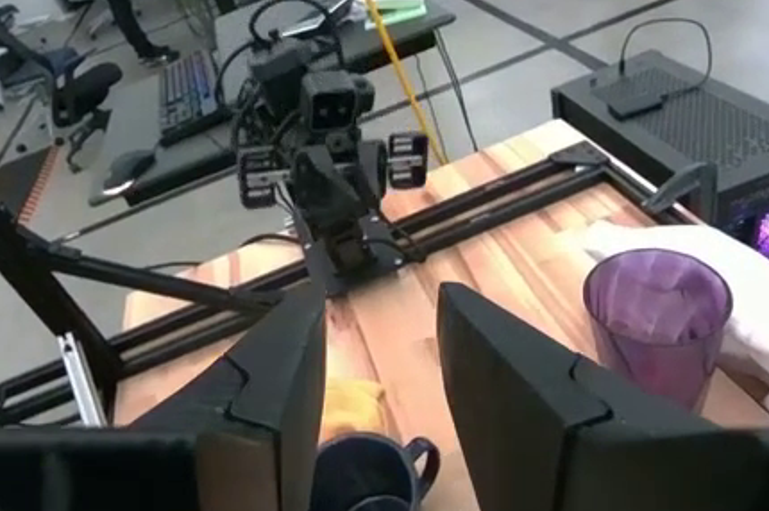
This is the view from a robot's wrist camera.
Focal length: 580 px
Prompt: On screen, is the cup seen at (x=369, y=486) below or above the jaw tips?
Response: below

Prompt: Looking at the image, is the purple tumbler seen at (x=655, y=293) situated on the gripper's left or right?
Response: right

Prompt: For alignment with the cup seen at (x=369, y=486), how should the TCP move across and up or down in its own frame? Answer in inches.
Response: right by 0.7 in, then down by 13.3 in

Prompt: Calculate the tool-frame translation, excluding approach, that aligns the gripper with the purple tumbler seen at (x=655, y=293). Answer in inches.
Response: right by 9.3 in, then down by 6.4 in

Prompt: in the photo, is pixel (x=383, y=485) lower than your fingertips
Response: yes

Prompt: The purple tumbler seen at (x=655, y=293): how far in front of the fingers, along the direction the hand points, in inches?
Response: 11.6 in

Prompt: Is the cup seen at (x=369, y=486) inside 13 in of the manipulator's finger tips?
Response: no

